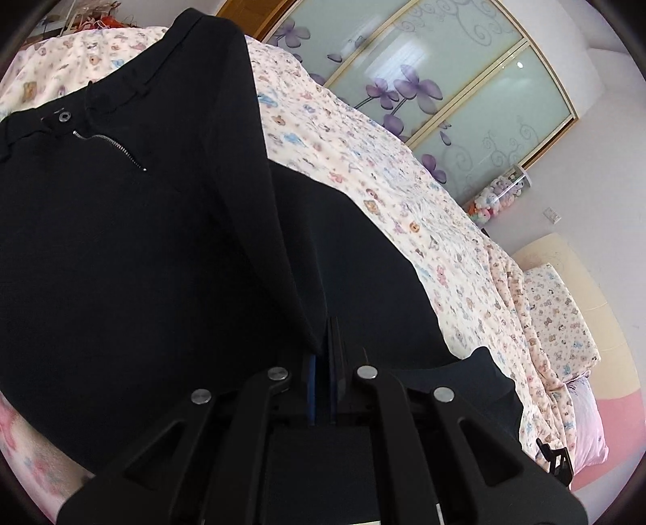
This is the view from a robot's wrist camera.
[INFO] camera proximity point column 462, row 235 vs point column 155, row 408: point column 155, row 408
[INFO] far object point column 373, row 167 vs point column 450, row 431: point column 373, row 167
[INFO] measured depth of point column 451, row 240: 67.9 cm
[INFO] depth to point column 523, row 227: 143.6 cm
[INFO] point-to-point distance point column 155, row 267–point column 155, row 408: 8.2 cm
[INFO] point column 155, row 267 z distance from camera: 12.6 cm
